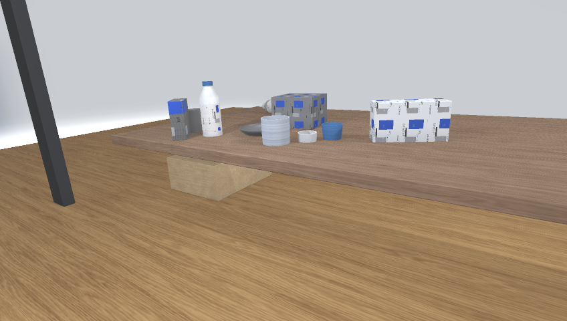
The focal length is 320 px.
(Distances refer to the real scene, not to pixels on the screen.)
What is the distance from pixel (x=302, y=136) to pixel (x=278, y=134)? 6.7 centimetres
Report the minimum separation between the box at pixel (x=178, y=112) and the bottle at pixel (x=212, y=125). 4.1 centimetres
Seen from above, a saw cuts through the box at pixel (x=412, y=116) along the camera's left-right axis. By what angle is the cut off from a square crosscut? 83 degrees
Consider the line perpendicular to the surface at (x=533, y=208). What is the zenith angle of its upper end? 90 degrees
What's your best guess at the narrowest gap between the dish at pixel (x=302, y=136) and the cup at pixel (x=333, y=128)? 1.7 centimetres
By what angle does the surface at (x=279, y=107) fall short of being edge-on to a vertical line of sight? 0 degrees
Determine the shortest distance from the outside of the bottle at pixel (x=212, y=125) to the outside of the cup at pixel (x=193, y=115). 4.0 centimetres
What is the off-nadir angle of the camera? 74 degrees
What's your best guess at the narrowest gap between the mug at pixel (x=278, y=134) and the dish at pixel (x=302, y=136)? 2.1 centimetres
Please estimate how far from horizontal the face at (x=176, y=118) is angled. 90 degrees
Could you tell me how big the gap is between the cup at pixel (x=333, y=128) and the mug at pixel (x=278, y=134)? 8.8 centimetres
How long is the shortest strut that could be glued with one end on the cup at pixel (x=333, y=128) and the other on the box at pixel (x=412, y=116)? 7.1 centimetres
